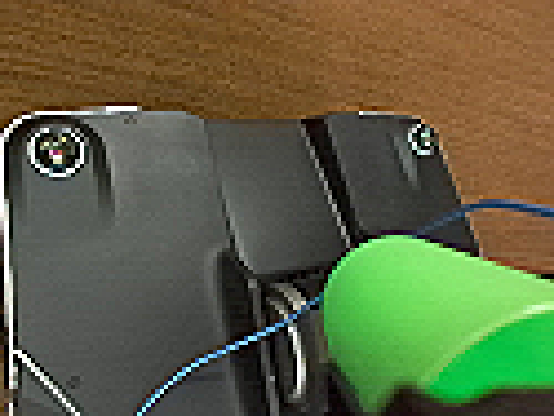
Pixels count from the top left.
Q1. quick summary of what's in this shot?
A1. A black plastic casing sits on a brown wood-grain surface, with a thin blue cable running across it and a rounded bright green object in front.

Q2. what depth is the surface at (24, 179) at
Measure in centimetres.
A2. 39.9 centimeters

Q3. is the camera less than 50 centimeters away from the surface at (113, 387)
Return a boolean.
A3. true

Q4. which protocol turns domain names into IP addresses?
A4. DNS

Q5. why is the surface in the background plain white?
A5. It isn't white, it's brown with a wood grain.

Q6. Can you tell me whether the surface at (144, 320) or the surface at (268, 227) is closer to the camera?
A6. the surface at (144, 320)

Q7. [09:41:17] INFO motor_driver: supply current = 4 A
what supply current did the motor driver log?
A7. 4 A

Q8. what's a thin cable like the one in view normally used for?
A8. It's normally used to carry electrical power or signals.

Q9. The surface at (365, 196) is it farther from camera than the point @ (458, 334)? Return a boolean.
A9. true

